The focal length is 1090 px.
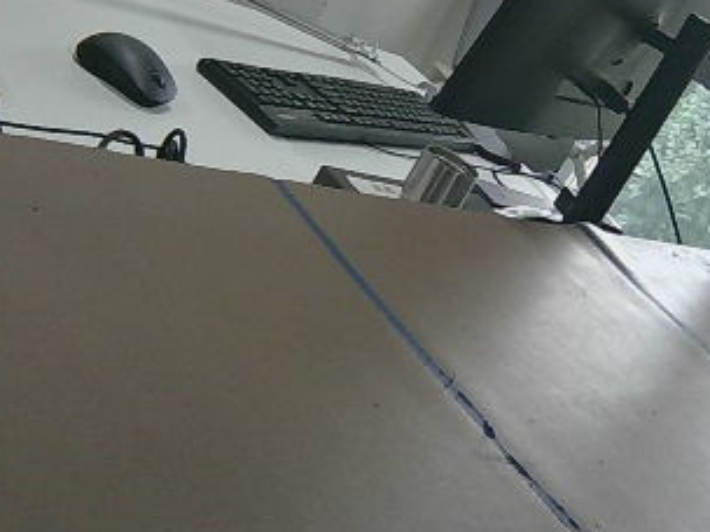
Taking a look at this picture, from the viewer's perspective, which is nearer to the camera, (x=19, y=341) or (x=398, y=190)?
(x=19, y=341)

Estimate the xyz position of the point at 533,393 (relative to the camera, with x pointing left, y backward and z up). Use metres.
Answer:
(-0.118, -0.715, -0.084)

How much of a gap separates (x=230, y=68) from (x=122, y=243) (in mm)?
649

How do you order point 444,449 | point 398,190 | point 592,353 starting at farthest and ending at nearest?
point 398,190 → point 592,353 → point 444,449

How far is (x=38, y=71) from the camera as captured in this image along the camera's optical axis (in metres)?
1.014

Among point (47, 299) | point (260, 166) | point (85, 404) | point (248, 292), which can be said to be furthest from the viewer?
point (260, 166)

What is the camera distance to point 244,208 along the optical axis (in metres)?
0.733

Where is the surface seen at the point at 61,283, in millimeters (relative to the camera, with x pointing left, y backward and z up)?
(144, -553, -8)

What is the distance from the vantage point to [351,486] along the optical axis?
20.81 inches

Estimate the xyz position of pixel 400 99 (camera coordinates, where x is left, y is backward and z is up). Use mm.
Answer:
(-62, -1487, 230)

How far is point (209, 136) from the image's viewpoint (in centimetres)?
109.0

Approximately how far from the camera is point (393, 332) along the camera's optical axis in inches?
27.18

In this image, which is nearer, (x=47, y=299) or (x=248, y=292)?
(x=47, y=299)

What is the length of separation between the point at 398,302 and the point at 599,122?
2.017 ft

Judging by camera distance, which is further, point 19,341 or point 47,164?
point 47,164

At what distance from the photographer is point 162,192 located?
0.694 m

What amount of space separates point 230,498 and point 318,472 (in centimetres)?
5.8

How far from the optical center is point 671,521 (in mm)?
660

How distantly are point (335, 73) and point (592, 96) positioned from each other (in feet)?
1.364

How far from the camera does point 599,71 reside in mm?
1201

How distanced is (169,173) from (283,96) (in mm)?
542

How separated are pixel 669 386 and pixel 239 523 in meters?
0.486

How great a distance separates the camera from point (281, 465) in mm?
516
